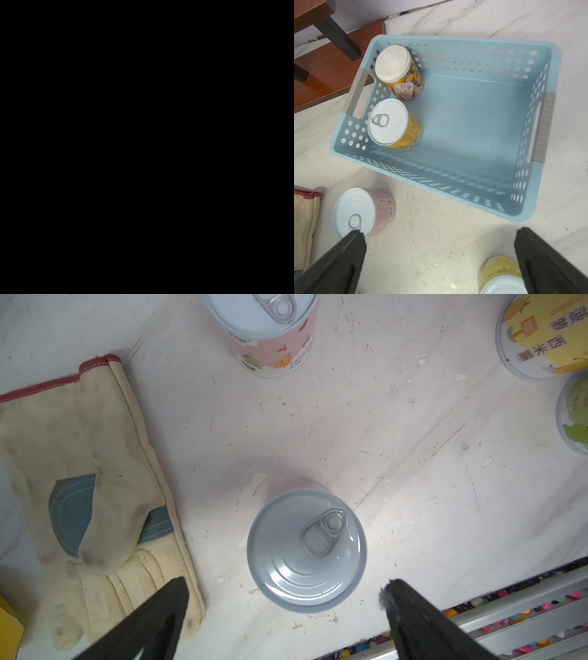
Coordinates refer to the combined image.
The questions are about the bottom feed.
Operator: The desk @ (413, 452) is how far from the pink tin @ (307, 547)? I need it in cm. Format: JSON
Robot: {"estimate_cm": 13}
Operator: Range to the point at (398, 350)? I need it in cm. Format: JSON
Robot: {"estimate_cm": 18}
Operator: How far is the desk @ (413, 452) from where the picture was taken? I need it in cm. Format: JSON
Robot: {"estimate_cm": 18}
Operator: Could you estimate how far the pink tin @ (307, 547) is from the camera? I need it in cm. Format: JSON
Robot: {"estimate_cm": 13}
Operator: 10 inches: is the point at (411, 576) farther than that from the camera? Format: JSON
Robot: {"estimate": false}
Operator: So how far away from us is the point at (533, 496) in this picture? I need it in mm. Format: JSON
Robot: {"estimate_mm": 184}
